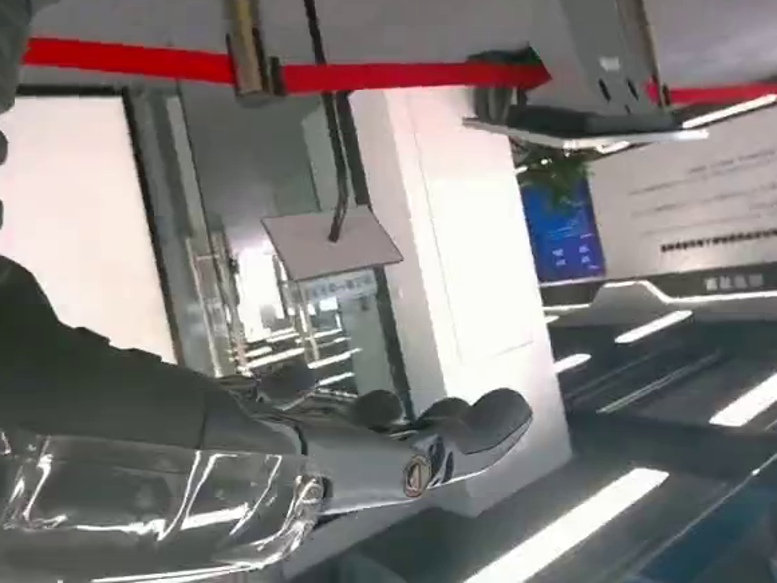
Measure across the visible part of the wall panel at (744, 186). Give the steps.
Physical size ≈ 169.3 cm
Edge pixels: (733, 119), (757, 262)
Apparent size = √((757 - 733)² + (262 - 119)²) = 145 px
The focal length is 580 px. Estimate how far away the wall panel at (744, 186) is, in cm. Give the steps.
Distance from the camera = focal length · physical size / apparent size = 580 · 169.3 / 145 = 677.2 cm
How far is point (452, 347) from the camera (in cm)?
346.1
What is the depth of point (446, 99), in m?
3.66
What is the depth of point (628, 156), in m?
7.72
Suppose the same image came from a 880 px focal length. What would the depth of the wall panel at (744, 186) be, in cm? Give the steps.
Distance from the camera = focal length · physical size / apparent size = 880 · 169.3 / 145 = 1027.5 cm
